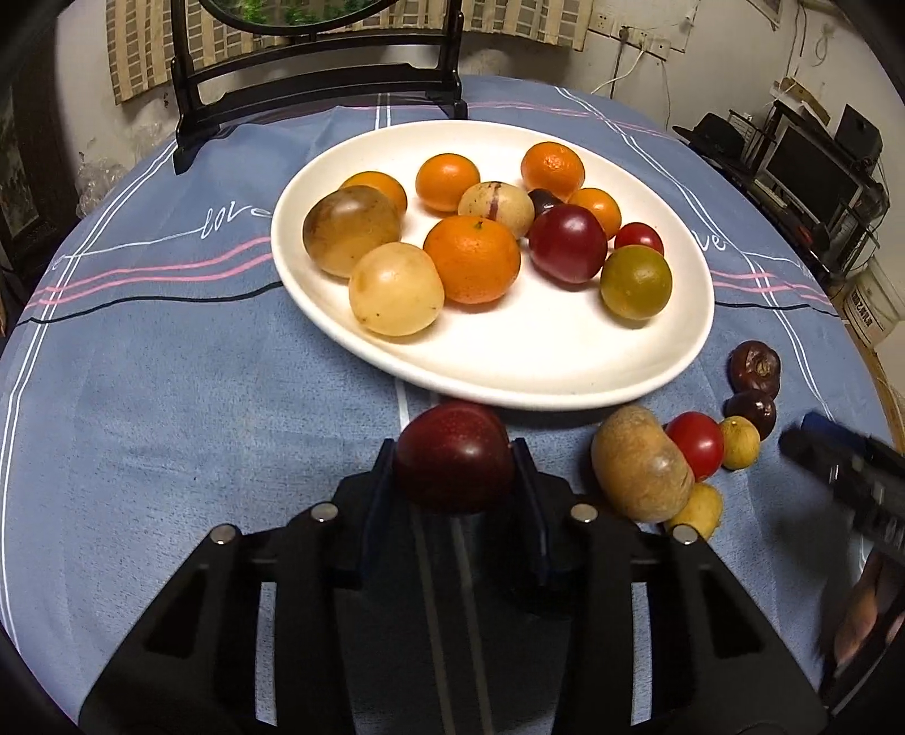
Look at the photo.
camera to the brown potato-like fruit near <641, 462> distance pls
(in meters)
approximately 0.095 meters

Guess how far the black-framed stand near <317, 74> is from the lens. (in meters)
approximately 0.294 meters

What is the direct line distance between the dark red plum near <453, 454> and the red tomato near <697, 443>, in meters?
approximately 0.100 meters

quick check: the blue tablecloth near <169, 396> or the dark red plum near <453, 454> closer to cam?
the dark red plum

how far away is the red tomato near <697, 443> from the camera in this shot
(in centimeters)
approximately 11.2 centimeters

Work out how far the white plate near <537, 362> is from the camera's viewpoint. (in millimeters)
approximately 149 millimeters

